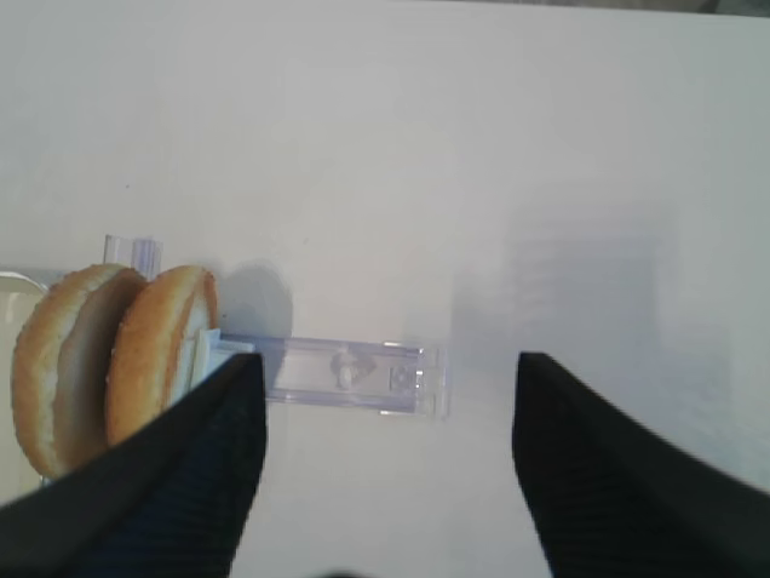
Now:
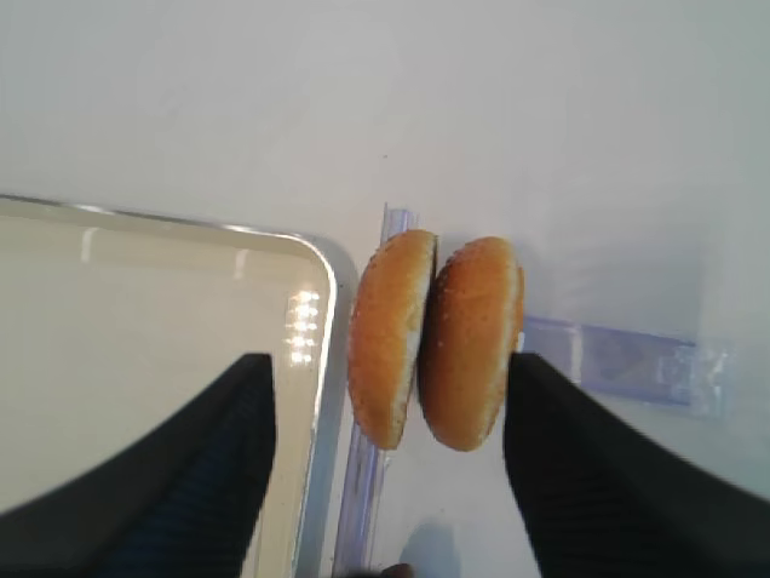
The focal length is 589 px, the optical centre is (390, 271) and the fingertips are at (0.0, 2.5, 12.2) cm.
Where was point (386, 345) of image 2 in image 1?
[24, 387]
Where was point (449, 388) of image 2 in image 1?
[110, 421]
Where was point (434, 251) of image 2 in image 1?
[107, 285]
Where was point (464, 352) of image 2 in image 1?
[119, 385]
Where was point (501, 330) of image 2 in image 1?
[153, 361]
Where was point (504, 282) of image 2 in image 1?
[162, 313]
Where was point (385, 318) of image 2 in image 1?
[22, 359]
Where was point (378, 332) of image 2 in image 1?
[17, 375]
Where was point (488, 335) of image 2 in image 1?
[138, 366]
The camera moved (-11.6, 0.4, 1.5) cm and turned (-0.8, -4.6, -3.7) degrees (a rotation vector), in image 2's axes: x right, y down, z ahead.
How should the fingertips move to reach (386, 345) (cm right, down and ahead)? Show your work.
Match in image 1: (24, 387)
Lens distortion: small
Corrected for the turn = (24, 387) rotated by (0.8, 4.6, 3.7) degrees = (81, 352)
Parallax in x = 81 - 386 = -305 px
Pixels from centre = 81 - 390 = -309 px
Depth = (focal length * move right - pixels from centre * move ahead) / parallax = (589 * (-11.6) - (-309) * 1.5) / (-305) = (-6832.4 - (-463.5)) / (-305) = -6368.9 / (-305) = 20.9 cm
Right of the camera = (x - centre x) * depth / focal length = (386 - 390) * 20.9 / 589 = -0.1 cm
Down from the camera = (y - centre y) * depth / focal length = (345 - 271) * 20.9 / 589 = 2.6 cm
From the fingertips = (right, down, depth) - fingertips = (-0.1, 2.6, 20.9) - (0.0, 2.5, 12.2) = (-0.1, 0.1, 8.7) cm
Between the fingers? no
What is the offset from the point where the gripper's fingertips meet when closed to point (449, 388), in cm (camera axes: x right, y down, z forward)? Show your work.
Match in image 1: (110, 421)
Lens distortion: small
Corrected for the turn = (110, 421) rotated by (0.8, 4.6, 3.7) degrees = (158, 391)
Parallax in x = 158 - 449 = -291 px
Pixels from centre = 158 - 390 = -232 px
Depth = (focal length * move right - pixels from centre * move ahead) / parallax = (589 * (-11.6) - (-232) * 1.5) / (-291) = (-6832.4 - (-348)) / (-291) = -6484.4 / (-291) = 22.3 cm
Right of the camera = (x - centre x) * depth / focal length = (449 - 390) * 22.3 / 589 = 2.2 cm
Down from the camera = (y - centre y) * depth / focal length = (388 - 271) * 22.3 / 589 = 4.4 cm
From the fingertips = (right, down, depth) - fingertips = (2.2, 4.4, 22.3) - (0.0, 2.5, 12.2) = (2.2, 1.9, 10.1) cm
Between the fingers? no
